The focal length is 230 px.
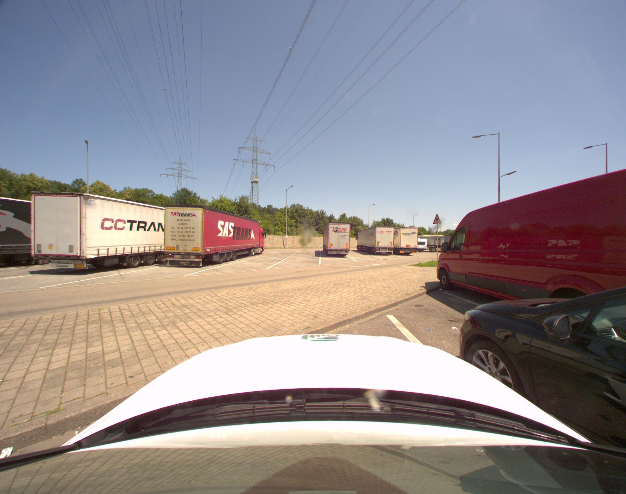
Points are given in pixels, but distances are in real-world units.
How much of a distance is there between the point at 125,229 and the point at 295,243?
37.5 m

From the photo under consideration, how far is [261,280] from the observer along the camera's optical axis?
390 inches

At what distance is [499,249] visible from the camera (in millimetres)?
5302

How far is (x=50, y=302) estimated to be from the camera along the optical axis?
21.1 feet

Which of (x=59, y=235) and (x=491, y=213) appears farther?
(x=59, y=235)

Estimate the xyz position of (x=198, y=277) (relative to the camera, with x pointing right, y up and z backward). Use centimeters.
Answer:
(-582, -155, -1150)

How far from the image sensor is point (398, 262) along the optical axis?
20.6 meters

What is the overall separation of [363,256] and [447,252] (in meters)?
21.6

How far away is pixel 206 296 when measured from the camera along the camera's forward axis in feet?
21.0

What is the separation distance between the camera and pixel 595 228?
337 cm

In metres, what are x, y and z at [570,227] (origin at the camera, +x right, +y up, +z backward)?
(4.03, 0.28, -3.74)

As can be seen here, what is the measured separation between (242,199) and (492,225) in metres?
46.5

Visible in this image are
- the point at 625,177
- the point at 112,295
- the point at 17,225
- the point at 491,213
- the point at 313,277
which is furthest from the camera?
the point at 17,225

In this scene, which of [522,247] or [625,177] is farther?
[522,247]

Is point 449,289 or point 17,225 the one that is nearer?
point 449,289

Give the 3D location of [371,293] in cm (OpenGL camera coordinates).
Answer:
(159, -141, -691)

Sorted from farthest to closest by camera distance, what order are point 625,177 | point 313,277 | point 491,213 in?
point 313,277 → point 491,213 → point 625,177

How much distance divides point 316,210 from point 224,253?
45288 millimetres

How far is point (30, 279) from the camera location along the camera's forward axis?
414 inches

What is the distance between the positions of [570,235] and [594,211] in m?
0.47

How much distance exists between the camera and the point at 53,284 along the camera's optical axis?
31.5 ft

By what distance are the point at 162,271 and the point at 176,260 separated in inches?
60.1

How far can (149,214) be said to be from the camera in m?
15.8
